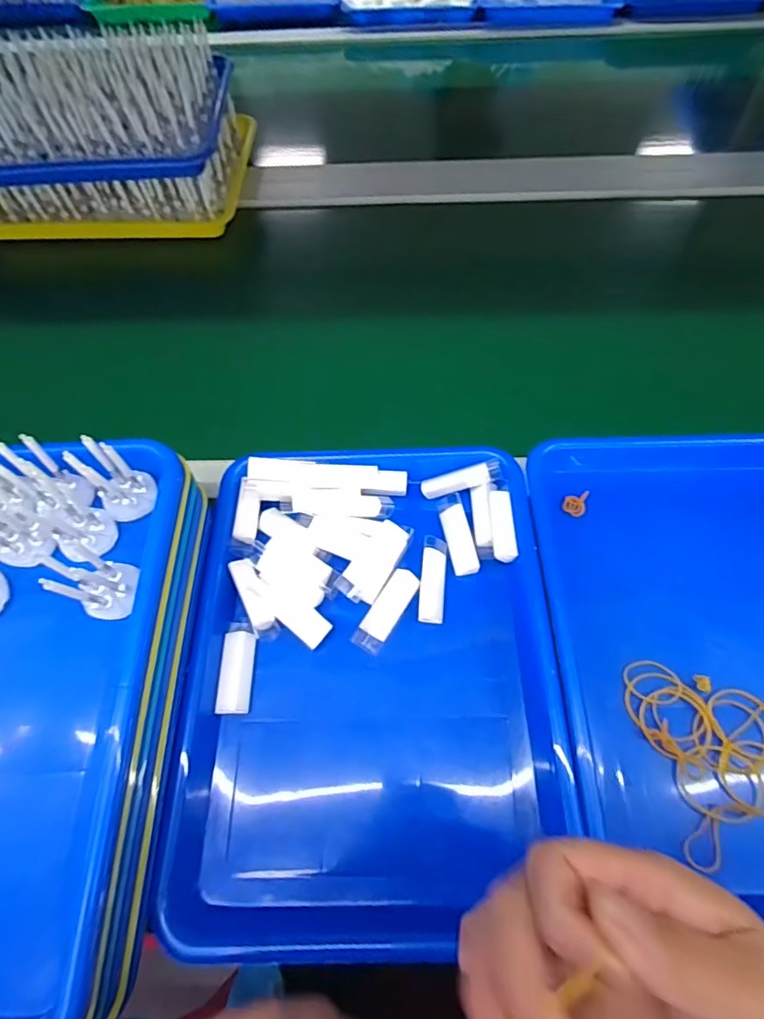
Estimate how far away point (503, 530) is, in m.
0.392
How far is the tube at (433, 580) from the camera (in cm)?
38.6
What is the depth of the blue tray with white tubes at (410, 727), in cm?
36.0
